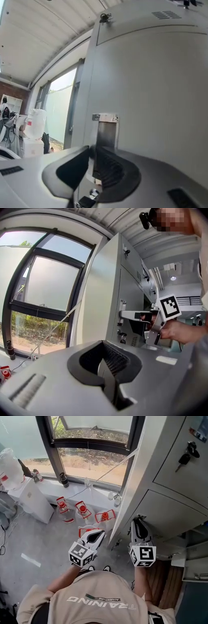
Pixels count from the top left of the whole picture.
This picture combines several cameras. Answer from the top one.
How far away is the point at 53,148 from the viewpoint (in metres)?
1.250

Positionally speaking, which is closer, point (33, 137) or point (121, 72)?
point (121, 72)

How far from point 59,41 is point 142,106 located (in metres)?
2.133

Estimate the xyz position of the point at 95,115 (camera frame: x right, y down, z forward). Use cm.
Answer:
(-1.3, 1.7, 11.2)

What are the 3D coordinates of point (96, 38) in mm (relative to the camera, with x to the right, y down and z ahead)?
(-15, -191, 185)

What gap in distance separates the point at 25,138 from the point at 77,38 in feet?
6.345

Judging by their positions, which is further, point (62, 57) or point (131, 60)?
point (62, 57)

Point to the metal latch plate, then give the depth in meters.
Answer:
(106, 130), 0.107 meters

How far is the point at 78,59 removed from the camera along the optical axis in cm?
154.2

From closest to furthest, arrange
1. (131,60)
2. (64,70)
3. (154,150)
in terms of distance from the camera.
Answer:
(154,150) → (131,60) → (64,70)

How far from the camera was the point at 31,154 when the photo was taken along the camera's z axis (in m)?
0.596

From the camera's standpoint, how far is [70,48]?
4.326ft

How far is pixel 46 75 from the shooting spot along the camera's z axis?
75.85 inches

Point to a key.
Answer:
(90, 193)

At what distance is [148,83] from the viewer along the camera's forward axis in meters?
0.091

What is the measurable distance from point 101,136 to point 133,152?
4.9 cm

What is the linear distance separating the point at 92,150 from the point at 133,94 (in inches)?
3.90

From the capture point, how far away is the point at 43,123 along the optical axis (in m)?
0.891

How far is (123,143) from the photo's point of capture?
0.277 feet
